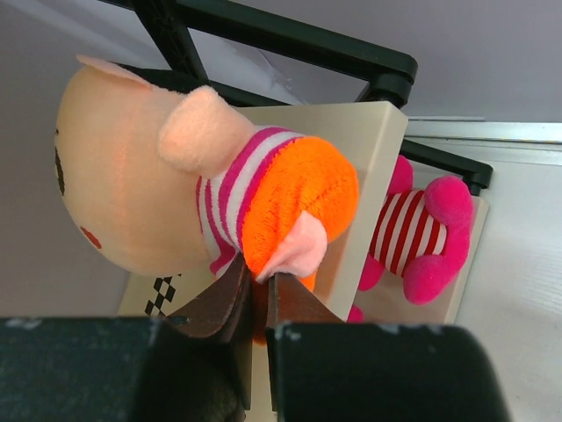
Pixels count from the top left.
Compute the depth of the spot at pixel x=90, y=213 in camera coordinates. Roughly is fine.
144 mm
Which has the lower depth value, the spot at pixel x=558, y=206 or the spot at pixel x=164, y=128?
the spot at pixel x=164, y=128
Determine whether the spot at pixel x=424, y=230 is positioned at a distance of less than 430 mm from the camera.
yes
How far off is the spot at pixel x=493, y=95 from whoever took this picture? Roughly is fine.
339 mm
